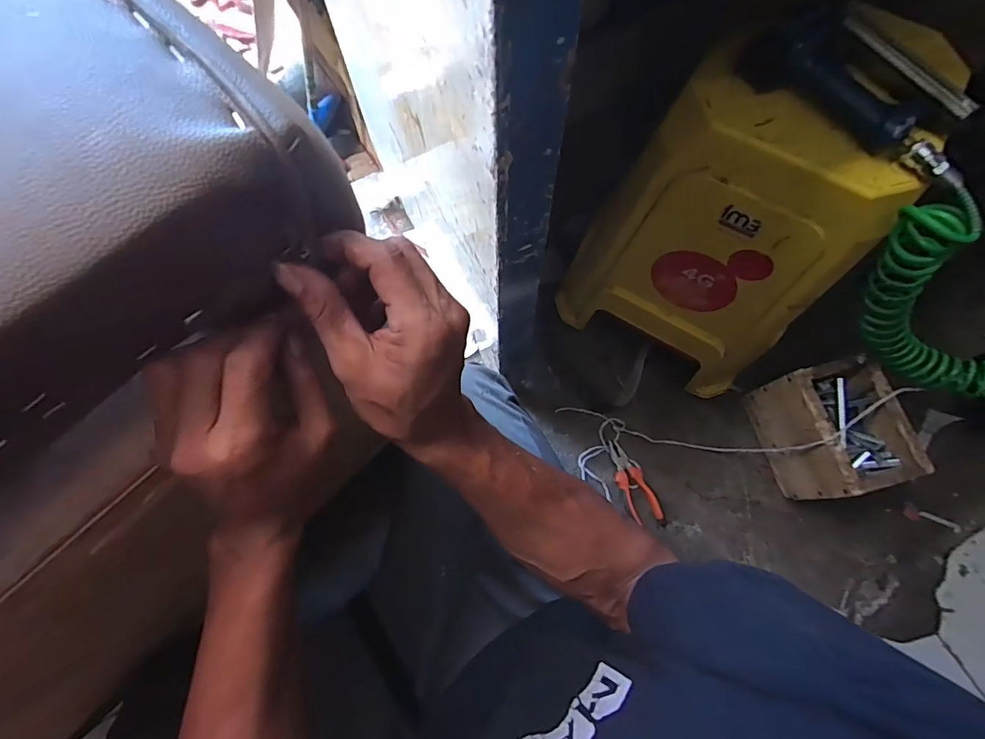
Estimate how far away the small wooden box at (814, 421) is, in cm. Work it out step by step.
Opposite edges: (768, 464), (903, 409)
Real span parallel to the image plane ≈ 25.1 cm
Span in pixels = √((903 - 768)² + (464 - 409)²) = 146 px
Focal length ≈ 460 px
Distance = focal length × real span / span in pixels = 460 × 25.1 / 146 = 79.1 cm
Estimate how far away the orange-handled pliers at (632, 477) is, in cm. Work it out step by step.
Opposite edges: (617, 440), (659, 523)
Real span parallel to the image plane ≈ 16.8 cm
Span in pixels = √((659 - 617)² + (523 - 440)²) = 93 px
Distance = focal length × real span / span in pixels = 460 × 16.8 / 93 = 83.1 cm
